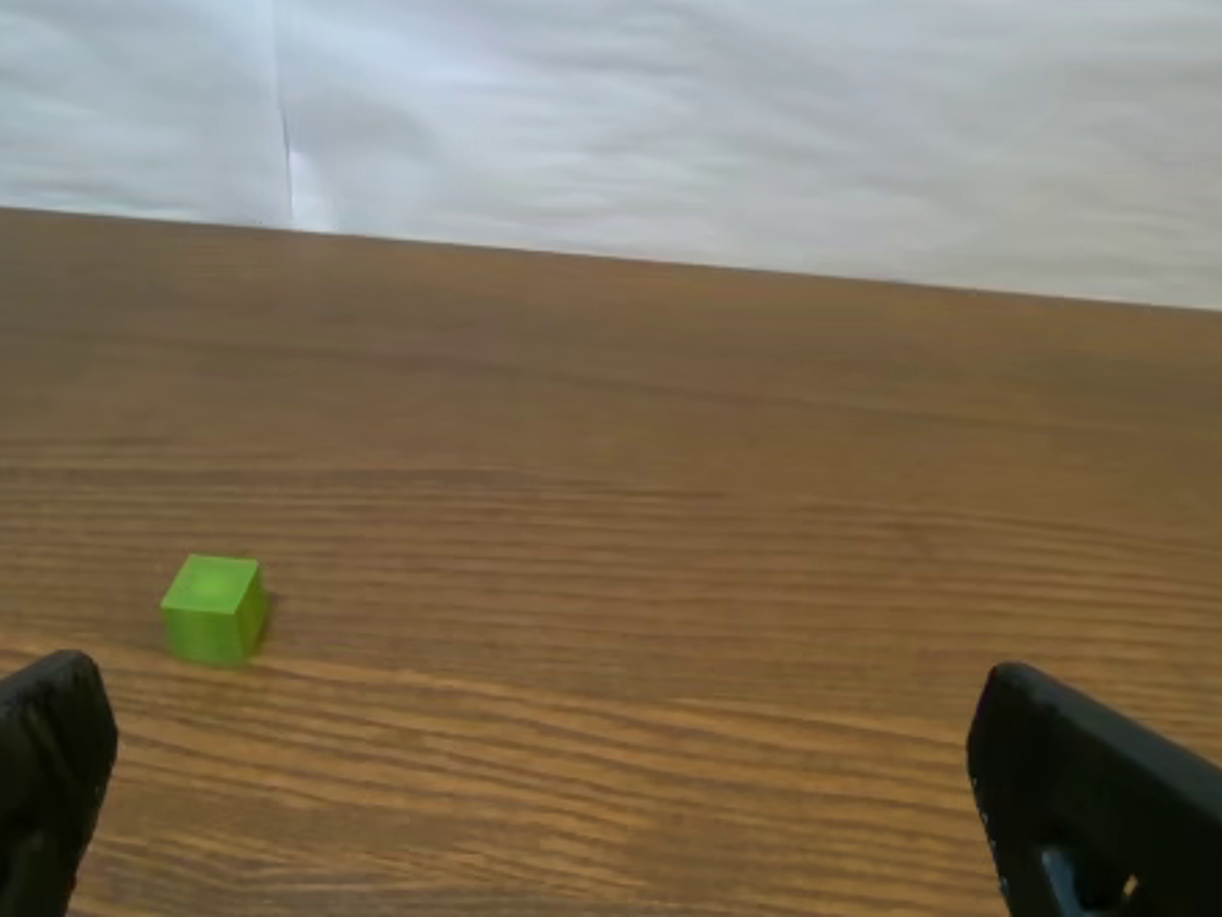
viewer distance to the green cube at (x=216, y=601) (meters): 0.310
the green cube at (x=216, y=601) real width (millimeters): 34
